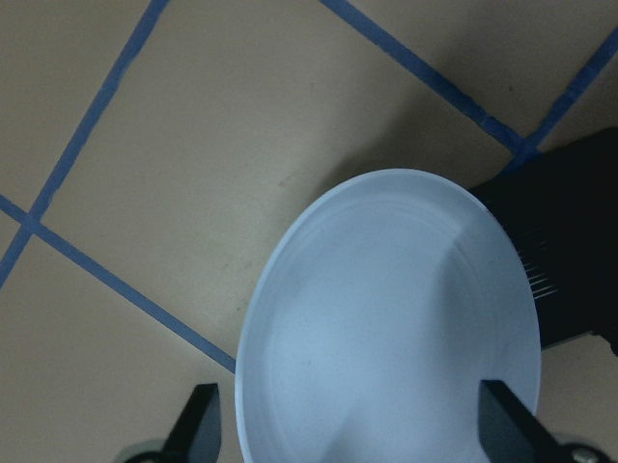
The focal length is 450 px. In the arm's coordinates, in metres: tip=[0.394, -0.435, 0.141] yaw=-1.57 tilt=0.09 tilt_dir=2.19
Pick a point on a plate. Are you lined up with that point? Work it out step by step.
Plate: at (391, 303)
Going straight down, the gripper lands at: (346, 296)
Gap right in the image ≈ 0.027 m
Gap up in the image ≈ -0.007 m
Image right, in the arm's axes = (cos(yaw), sin(yaw)) = (cos(-1.57), sin(-1.57)) = (0.001, -1.000)
Image up, in the arm's axes = (-sin(yaw), cos(yaw)) = (1.000, 0.001)
Move = gap right × image right + gap up × image up = 0.027 × (0.001, -1.000) + (-0.007) × (1.000, 0.001) = (-0.007, -0.027) m
Goal = tip + move = (0.394, -0.435) + (-0.007, -0.027) = (0.387, -0.462) m
Length of the move = √((-0.007)² + (-0.027)²) = 0.028 m
Lined up (within 0.02 m)? 0.028 ≥ 0.02, so no
